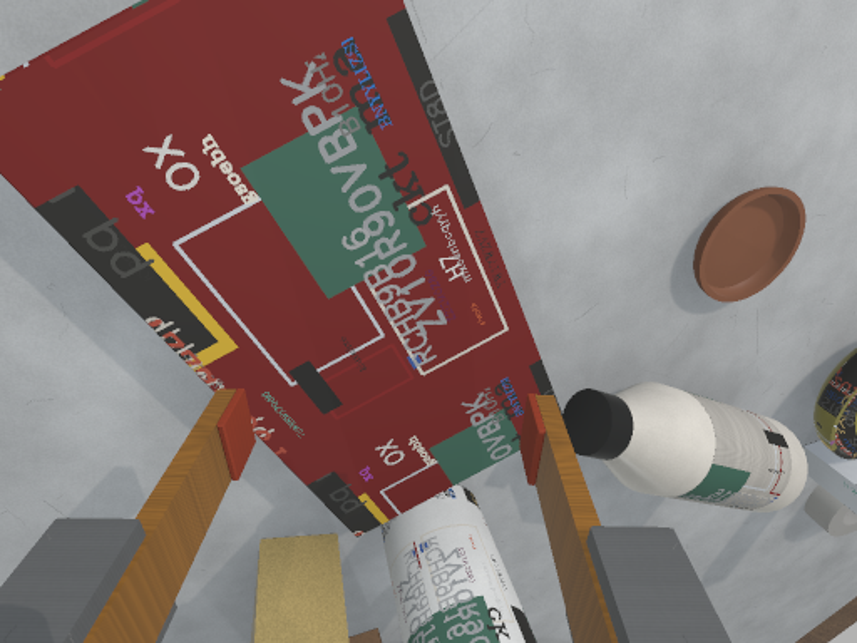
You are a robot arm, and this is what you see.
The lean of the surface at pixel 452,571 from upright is 0 degrees.
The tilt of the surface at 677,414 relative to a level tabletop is 67 degrees.
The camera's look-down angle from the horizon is 57 degrees.
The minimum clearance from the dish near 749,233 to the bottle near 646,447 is 2 inches.
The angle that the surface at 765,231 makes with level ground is 0 degrees.
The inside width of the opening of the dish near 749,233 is 2 inches.
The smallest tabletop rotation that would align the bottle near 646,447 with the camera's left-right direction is 26 degrees.
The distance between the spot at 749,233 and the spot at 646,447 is 4 inches.
